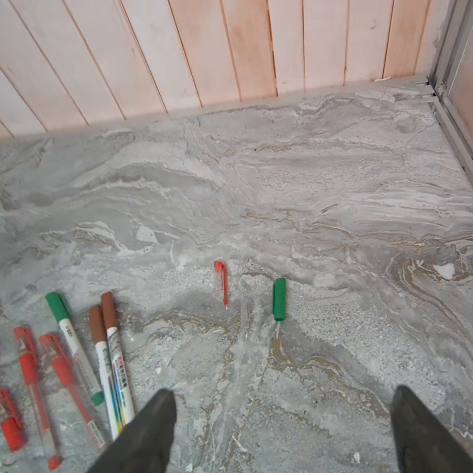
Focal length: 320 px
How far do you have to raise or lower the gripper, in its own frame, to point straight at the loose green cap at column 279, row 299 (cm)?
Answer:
Shift 13.3 centimeters down.
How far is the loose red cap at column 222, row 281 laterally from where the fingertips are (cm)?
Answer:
Looks like 6.4 centimeters to the left.
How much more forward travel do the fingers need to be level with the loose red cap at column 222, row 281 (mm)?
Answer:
238 millimeters more.
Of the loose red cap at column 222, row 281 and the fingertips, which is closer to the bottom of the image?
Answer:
The fingertips are nearer the bottom of the image than the loose red cap at column 222, row 281.
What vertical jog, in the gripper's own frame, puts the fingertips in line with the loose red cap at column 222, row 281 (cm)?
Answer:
Go 13.4 centimeters down.
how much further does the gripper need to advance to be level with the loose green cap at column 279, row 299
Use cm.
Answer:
20.6 centimeters.
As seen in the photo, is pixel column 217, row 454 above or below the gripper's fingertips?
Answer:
Pixel column 217, row 454 appears below the gripper's fingertips in the photo.
